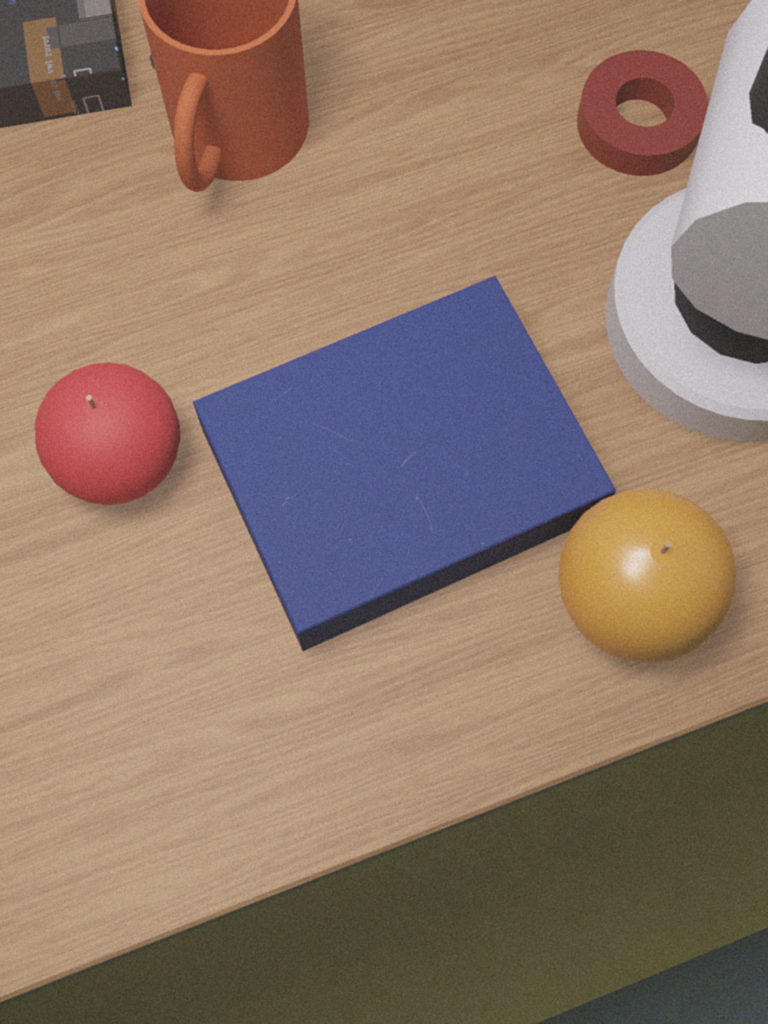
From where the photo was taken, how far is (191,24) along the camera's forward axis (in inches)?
26.16

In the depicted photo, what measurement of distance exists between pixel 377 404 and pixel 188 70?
185 millimetres

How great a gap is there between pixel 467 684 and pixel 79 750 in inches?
7.25

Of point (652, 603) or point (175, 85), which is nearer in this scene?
point (652, 603)

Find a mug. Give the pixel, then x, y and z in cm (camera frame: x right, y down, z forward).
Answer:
(229, 85), at (-7.5, -20.8, 61.1)

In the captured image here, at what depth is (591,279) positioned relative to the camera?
66.6cm

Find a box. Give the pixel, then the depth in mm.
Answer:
(401,460), 591 mm

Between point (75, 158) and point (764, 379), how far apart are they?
0.387 metres

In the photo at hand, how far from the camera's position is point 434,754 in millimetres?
583

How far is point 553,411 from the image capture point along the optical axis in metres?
0.599

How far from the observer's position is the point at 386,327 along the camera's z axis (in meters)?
0.614

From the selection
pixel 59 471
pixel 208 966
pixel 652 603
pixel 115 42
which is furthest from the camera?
pixel 208 966

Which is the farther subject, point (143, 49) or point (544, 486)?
point (143, 49)

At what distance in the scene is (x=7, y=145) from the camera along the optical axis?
694 mm

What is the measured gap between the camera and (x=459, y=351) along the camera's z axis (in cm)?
61.0

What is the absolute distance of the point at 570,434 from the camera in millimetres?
596

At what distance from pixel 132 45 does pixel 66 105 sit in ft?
0.194

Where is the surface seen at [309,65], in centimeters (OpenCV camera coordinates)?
(-4.2, -25.4, 71.1)

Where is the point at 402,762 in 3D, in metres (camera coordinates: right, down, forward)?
(0.009, 0.116, 0.581)
